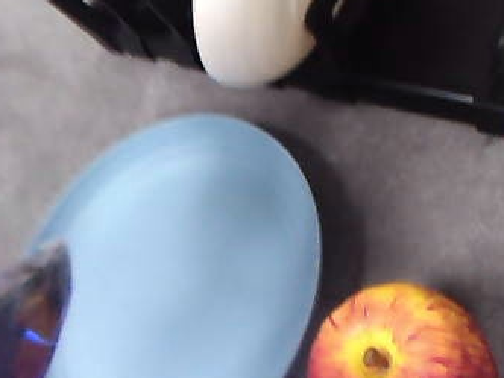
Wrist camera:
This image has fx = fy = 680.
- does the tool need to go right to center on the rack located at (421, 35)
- Yes.
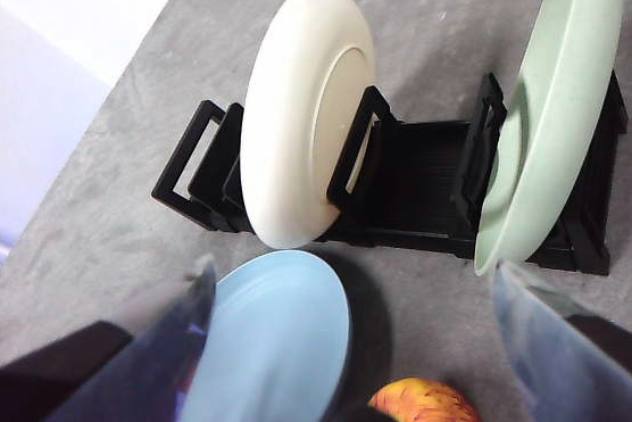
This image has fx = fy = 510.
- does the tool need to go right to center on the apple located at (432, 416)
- Yes.
